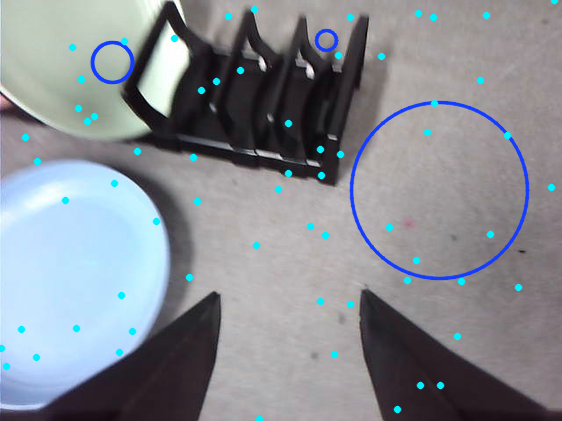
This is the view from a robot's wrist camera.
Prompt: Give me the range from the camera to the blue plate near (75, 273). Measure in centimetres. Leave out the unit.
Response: 33.5

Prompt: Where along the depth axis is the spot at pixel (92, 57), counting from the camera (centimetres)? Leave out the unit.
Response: 34.3

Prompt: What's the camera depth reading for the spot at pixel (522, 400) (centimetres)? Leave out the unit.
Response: 6.7

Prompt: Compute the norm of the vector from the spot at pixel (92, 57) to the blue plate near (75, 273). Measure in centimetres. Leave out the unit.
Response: 18.6

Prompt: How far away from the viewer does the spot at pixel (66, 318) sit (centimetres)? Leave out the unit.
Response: 32.1

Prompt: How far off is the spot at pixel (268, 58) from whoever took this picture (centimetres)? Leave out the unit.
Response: 37.3

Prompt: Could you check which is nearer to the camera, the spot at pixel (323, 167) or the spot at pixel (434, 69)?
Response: spot at pixel (323, 167)

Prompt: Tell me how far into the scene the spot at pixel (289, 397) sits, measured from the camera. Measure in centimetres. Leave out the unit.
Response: 29.7

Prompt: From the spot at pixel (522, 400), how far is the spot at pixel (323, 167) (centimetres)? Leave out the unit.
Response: 27.1

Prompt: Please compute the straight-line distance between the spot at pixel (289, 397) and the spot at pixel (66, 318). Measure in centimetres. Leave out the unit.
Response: 18.9

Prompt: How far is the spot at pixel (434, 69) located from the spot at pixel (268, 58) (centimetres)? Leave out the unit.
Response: 16.3

